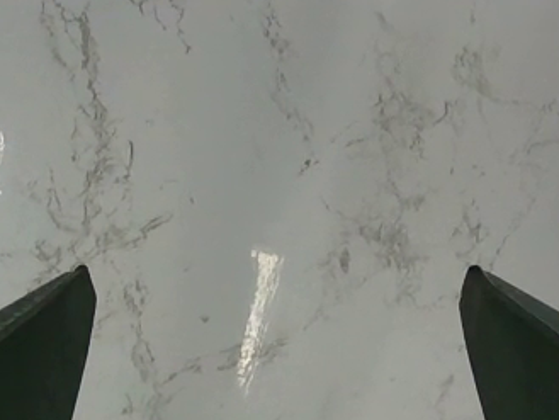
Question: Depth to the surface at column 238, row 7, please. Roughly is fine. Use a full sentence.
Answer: Relative to the camera, the surface at column 238, row 7 sits at a depth of 13 inches.

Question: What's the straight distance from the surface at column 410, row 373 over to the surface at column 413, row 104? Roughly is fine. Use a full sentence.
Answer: As the crow flies, the surface at column 410, row 373 to the surface at column 413, row 104 is 6 inches.

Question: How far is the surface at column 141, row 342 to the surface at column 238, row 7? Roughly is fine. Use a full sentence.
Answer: Going straight from the surface at column 141, row 342 to the surface at column 238, row 7 covers 7 inches.

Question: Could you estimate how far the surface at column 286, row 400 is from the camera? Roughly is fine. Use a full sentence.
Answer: Relative to the camera, the surface at column 286, row 400 sits at a depth of 14 inches.

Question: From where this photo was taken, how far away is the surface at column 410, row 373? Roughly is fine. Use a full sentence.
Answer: The surface at column 410, row 373 lies at roughly 15 inches from the camera.

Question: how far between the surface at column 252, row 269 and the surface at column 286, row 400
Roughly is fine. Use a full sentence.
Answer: The estimated distance from the surface at column 286, row 400 to the surface at column 252, row 269 is 3 inches.

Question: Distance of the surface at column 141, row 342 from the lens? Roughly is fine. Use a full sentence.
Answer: The surface at column 141, row 342 is at a depth of 14 inches.

